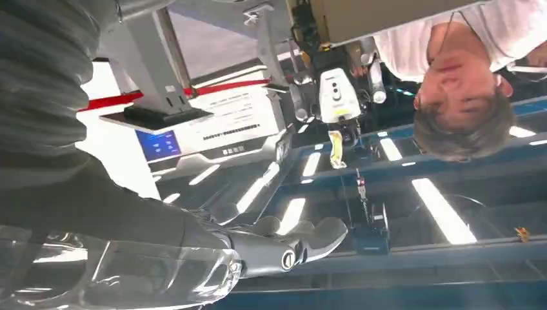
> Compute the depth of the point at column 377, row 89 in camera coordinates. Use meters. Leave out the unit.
2.07
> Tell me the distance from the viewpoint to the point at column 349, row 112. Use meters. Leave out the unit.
2.07
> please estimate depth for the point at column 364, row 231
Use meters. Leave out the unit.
2.24
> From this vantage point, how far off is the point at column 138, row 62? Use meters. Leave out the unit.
1.28
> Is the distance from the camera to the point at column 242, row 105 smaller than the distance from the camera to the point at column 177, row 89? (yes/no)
No
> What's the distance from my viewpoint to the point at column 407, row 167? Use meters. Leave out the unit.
4.50
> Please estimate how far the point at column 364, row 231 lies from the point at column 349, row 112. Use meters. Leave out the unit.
0.96
